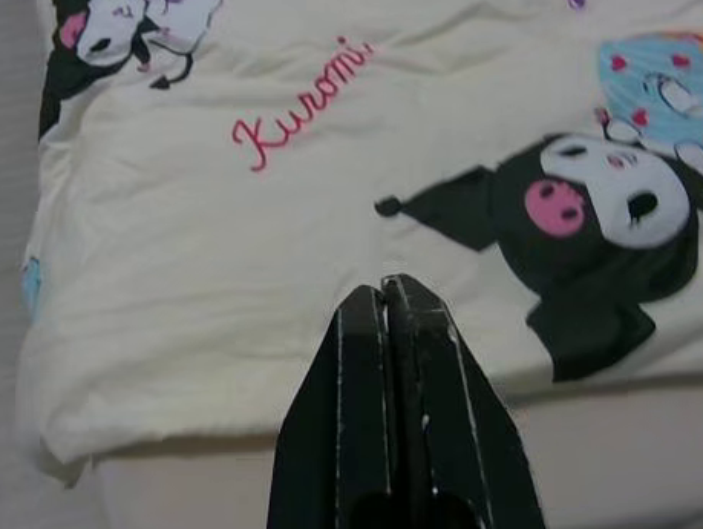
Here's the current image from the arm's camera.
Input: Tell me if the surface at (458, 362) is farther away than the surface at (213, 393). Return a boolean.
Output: False
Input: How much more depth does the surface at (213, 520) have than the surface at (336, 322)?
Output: 304 millimeters
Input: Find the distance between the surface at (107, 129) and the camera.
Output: 459 millimeters
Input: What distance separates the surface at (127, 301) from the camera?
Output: 388 millimeters
